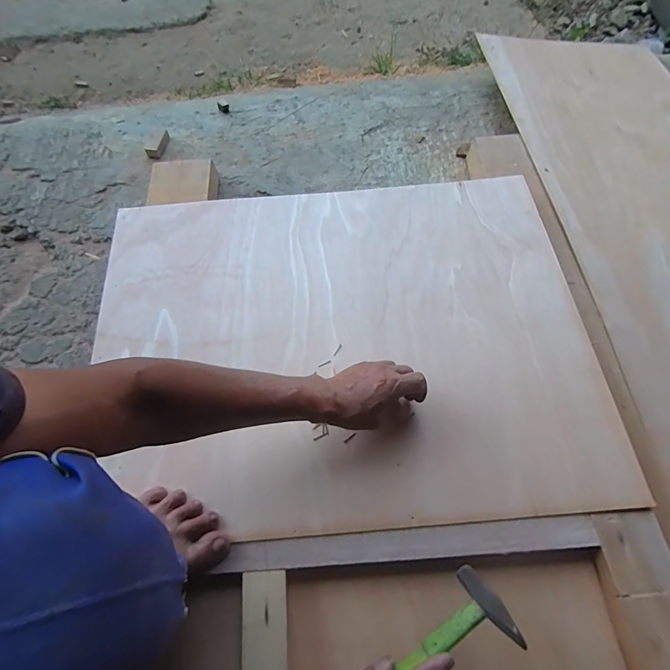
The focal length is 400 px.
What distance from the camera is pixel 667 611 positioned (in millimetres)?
483

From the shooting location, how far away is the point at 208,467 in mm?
530

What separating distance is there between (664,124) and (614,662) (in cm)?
100.4

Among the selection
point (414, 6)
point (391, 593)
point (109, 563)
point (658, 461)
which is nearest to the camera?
point (109, 563)

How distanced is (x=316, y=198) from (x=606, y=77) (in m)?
0.807

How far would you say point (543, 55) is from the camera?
0.948 m

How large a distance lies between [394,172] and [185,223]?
1.516ft

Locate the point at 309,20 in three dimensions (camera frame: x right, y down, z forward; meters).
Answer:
(-0.084, -1.048, 1.236)

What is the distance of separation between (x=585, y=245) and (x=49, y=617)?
2.713 ft

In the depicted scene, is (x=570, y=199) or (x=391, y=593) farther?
(x=570, y=199)

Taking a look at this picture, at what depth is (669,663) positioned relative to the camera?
0.465 m

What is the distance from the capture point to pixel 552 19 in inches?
49.36

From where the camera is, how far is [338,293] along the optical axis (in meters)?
0.630

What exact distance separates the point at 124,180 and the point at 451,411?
0.808m

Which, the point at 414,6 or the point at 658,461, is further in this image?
the point at 414,6

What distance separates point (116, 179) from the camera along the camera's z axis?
82.8cm

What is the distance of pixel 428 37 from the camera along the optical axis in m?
1.183

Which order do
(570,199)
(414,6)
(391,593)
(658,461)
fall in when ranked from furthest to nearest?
(414,6) → (570,199) → (658,461) → (391,593)

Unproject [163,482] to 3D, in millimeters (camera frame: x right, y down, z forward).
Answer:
(-221, 186, 516)

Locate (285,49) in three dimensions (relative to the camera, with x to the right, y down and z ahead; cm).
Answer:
(-15.6, -90.2, 117.6)

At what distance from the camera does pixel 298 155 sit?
0.860 metres

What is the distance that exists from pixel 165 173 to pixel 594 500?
2.930 feet

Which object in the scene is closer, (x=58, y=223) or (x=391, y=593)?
(x=391, y=593)
